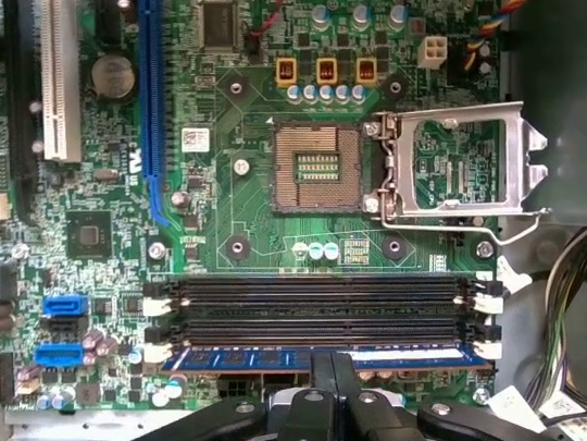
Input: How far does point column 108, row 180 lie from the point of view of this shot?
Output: Approx. 8 inches
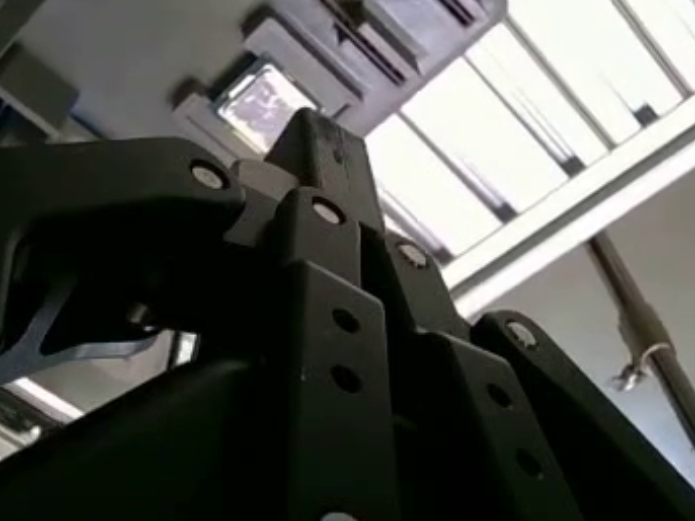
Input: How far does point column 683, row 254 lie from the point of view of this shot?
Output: Approx. 46 inches
